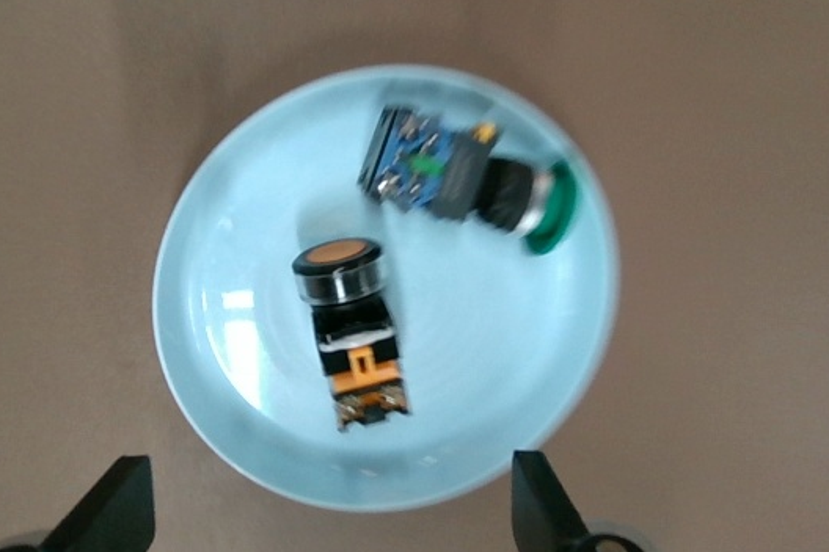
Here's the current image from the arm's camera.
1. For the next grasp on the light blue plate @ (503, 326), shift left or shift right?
right
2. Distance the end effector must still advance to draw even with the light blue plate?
roughly 10.7 cm
